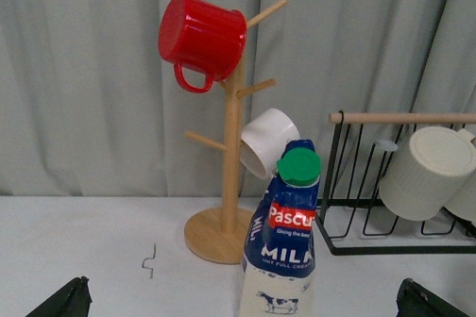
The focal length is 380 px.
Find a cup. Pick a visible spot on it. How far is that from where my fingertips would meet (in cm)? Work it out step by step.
Where the fingertips would meet: pixel (235, 281), depth ≈ 10.2 cm
Cup: pixel (200, 35), depth ≈ 36.0 cm
Forward = object depth − fingertip depth = 36.0 − 10.2 = 25.8 cm
Right of the fingertips ≈ -1.0 cm
Down from the fingertips ≈ -18.1 cm
Total distance = √(forward² + right² + down²) = √(25.8² + (-1.0)² + (-18.1)²) = 31.5 cm
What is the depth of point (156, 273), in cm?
48.4
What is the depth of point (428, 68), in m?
0.52
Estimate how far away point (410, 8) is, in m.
0.47
